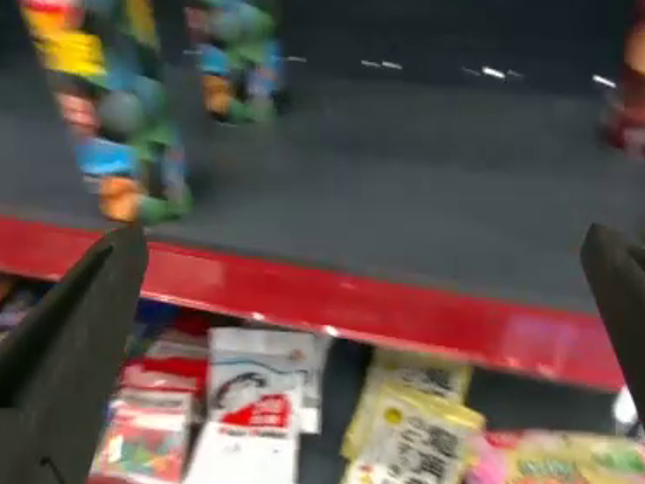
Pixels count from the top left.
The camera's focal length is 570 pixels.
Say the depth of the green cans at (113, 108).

Around 32.4 cm

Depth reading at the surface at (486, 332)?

Around 33.6 cm

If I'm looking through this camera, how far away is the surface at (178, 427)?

Around 71.5 cm

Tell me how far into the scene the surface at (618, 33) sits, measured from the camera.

Around 51.3 cm

